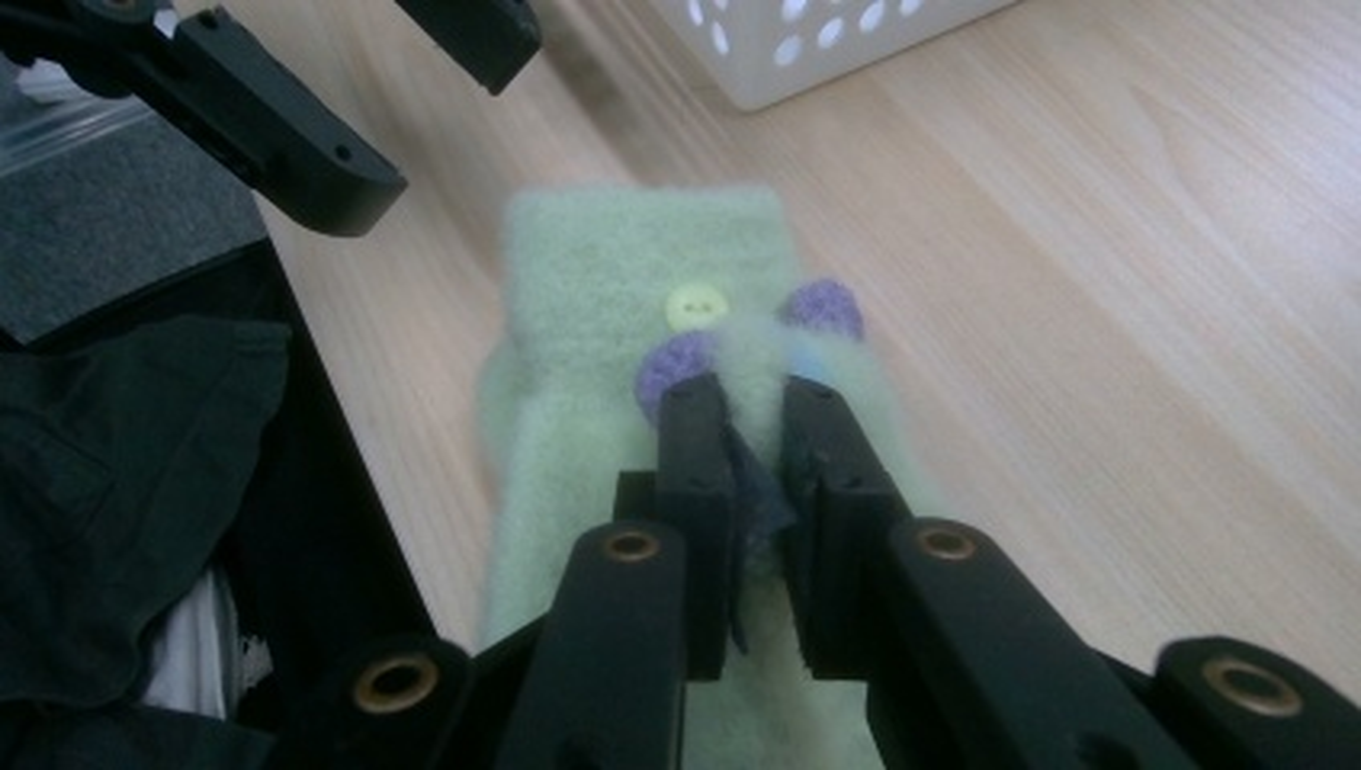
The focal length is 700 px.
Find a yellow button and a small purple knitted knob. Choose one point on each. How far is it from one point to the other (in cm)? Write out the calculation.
Yellow button: at (698, 303), depth ≈ 10.3 cm
Small purple knitted knob: at (820, 306), depth ≈ 10.5 cm
Difference across the image ≈ 1.8 cm
Depth difference = 10.5 − 10.3 = 0.2 cm
Total distance = √(difference across the image² + depth difference²) = √(1.8² + 0.2²) = 1.8 cm
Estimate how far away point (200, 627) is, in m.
0.24
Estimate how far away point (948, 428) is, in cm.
17.6
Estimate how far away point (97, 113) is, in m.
1.06
